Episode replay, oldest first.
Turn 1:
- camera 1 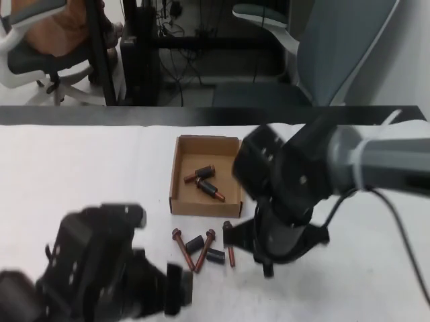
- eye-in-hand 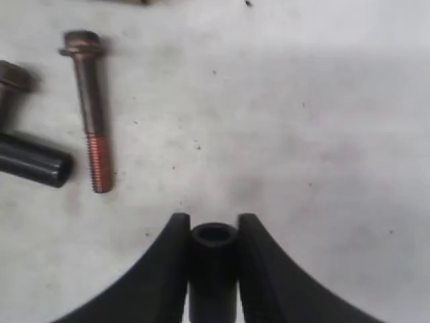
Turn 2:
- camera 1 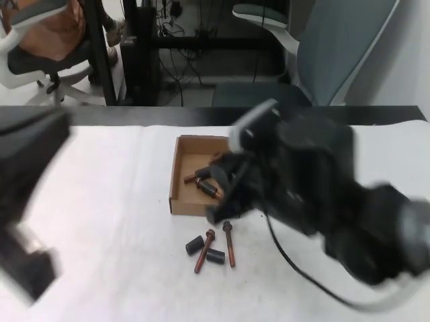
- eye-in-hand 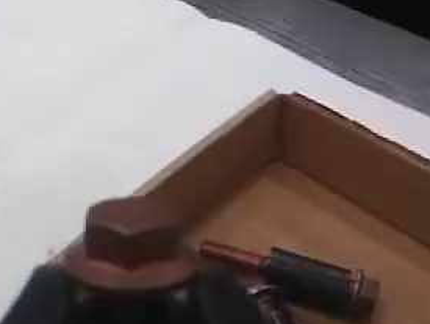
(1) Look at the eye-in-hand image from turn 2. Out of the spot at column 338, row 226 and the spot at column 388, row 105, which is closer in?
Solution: The spot at column 338, row 226.
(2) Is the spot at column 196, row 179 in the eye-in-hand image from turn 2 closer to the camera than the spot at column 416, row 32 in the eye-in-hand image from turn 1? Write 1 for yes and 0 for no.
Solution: 0
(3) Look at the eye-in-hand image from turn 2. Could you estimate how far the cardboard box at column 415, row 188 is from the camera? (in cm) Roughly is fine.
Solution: 35cm.
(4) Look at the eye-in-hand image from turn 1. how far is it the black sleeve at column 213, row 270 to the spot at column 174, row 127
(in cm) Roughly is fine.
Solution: 8cm.
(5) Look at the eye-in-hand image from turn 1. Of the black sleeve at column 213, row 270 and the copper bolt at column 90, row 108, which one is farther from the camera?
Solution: The copper bolt.
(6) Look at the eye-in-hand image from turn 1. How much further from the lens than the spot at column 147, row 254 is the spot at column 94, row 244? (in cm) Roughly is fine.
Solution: 8cm.
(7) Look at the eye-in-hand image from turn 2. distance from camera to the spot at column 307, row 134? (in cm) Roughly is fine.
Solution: 38cm.
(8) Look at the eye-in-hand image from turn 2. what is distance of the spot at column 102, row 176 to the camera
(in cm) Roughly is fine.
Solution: 37cm.
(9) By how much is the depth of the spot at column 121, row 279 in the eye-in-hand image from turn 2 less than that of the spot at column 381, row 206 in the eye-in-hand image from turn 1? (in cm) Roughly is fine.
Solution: 7cm.
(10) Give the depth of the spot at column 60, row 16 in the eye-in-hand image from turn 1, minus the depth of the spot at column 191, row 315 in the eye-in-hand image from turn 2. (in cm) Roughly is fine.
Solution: 5cm.
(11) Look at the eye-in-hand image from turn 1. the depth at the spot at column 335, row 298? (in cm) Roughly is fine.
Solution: 7cm.
